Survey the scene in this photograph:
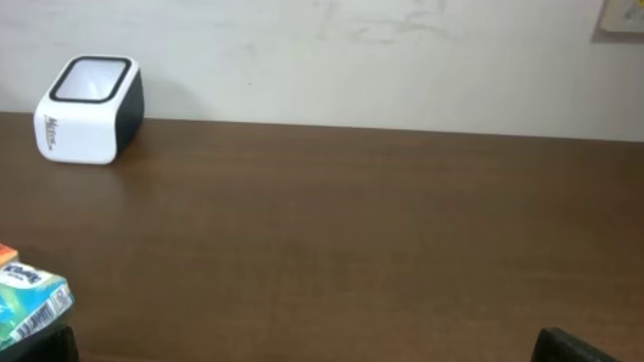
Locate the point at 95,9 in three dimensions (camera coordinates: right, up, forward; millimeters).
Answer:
(-283, 215, 567)

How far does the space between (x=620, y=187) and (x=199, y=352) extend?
48.0cm

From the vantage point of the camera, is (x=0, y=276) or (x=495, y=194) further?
(x=495, y=194)

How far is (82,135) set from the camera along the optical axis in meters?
0.49

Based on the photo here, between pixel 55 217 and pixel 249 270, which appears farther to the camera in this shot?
pixel 55 217

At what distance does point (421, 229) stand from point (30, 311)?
1.030 feet

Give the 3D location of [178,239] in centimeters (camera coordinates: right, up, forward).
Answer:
(-12.4, -5.0, 39.8)

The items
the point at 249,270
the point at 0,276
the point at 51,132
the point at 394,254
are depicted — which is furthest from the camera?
the point at 51,132

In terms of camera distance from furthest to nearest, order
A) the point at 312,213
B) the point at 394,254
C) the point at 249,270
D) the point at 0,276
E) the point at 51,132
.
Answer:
the point at 51,132 → the point at 312,213 → the point at 394,254 → the point at 249,270 → the point at 0,276

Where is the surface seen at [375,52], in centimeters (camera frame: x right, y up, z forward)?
(6.7, 16.2, 59.2)

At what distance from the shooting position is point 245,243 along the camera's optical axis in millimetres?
397

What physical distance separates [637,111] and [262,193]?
0.51 m

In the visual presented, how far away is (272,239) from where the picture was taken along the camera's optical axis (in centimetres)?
40.6

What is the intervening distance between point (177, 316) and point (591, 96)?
0.58 meters

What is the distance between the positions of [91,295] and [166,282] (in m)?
0.05

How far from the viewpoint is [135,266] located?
363 mm

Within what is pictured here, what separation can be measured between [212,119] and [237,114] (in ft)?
0.12

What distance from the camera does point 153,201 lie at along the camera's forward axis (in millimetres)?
445

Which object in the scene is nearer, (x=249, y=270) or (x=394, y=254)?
(x=249, y=270)

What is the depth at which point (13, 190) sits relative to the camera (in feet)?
1.47

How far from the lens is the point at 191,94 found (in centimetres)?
62.1

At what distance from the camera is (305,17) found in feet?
1.88

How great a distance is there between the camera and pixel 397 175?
0.52 m
